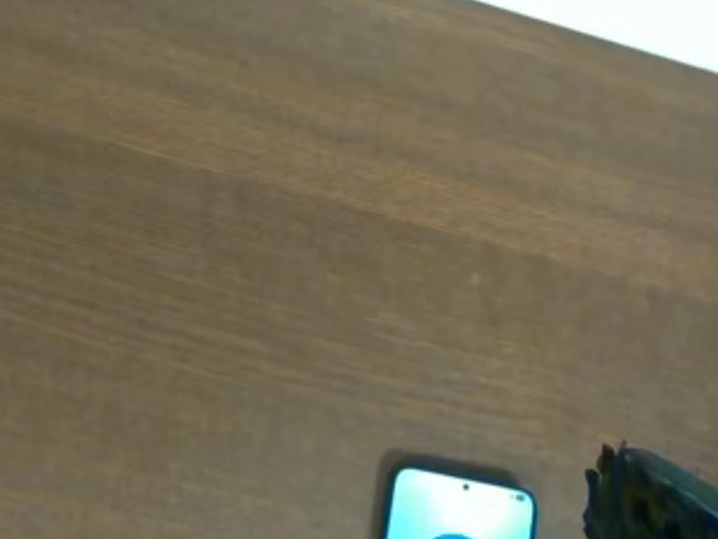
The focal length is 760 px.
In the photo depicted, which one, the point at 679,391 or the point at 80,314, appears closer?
the point at 80,314

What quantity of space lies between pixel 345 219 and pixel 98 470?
18.0cm

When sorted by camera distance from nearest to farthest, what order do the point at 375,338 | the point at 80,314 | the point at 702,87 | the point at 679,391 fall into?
the point at 80,314 < the point at 375,338 < the point at 679,391 < the point at 702,87

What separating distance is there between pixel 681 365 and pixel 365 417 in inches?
7.36

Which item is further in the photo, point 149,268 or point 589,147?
point 589,147

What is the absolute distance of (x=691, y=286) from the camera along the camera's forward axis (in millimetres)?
467

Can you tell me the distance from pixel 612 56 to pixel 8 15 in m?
0.362

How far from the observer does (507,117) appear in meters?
0.456

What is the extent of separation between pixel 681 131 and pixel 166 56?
12.48 inches

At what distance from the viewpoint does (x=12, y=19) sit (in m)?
0.384

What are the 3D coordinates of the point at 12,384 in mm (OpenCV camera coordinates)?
(-168, 56, 351)

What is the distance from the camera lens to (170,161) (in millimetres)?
394

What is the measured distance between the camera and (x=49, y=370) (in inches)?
14.05

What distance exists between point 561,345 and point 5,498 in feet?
0.976

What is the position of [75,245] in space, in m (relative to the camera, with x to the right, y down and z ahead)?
(-0.145, -0.012, 0.371)

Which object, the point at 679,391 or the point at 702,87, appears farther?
the point at 702,87

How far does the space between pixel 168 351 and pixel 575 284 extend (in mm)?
230

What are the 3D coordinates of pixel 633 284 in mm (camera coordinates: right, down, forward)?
(154, 8, 456)

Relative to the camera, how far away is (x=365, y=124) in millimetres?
430

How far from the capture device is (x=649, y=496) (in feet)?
0.304

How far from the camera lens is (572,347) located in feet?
1.435

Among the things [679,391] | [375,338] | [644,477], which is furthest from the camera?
[679,391]

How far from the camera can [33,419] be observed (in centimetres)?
35.0
